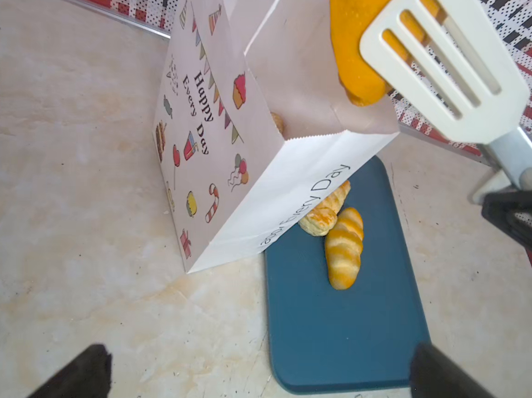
Laterally, the croissant at (343, 242) lies away from the gripper tips by 129 mm to the right.
Compared with the fingertips, the white paper bag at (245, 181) sits off to the side by 8 mm to the left.
Only counting the approach direction, the white paper bag is forward of the fingertip plane by 144 mm.
